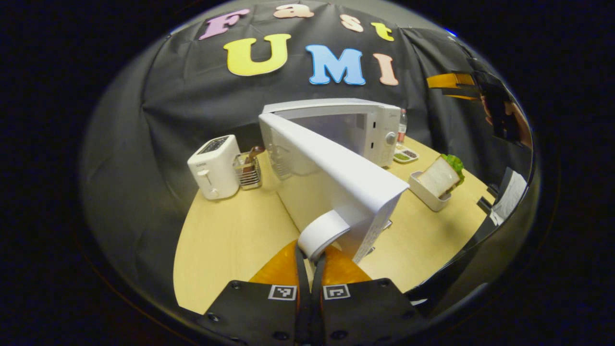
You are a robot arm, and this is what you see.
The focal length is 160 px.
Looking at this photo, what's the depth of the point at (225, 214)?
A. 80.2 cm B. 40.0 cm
B. 40.0 cm
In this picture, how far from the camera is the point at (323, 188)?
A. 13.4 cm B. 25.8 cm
A. 13.4 cm
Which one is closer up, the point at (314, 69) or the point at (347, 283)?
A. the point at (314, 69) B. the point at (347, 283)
B. the point at (347, 283)
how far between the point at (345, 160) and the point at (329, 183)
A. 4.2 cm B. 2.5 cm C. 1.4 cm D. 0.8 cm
B. 2.5 cm
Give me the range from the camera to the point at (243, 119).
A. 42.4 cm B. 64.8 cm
B. 64.8 cm
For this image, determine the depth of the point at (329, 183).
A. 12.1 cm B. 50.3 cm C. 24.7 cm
A. 12.1 cm
